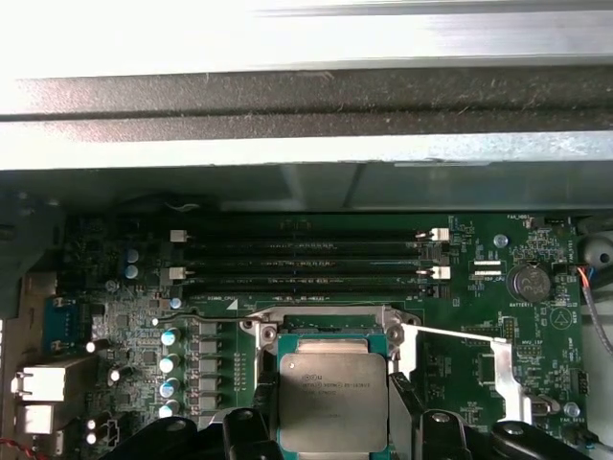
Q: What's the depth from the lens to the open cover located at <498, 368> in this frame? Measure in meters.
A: approx. 0.164 m
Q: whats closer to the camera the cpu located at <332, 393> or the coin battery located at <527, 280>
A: the cpu
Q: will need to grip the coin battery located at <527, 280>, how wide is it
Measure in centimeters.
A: approx. 2.4 cm
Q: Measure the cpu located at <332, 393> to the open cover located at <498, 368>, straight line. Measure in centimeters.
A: approx. 7.6 cm
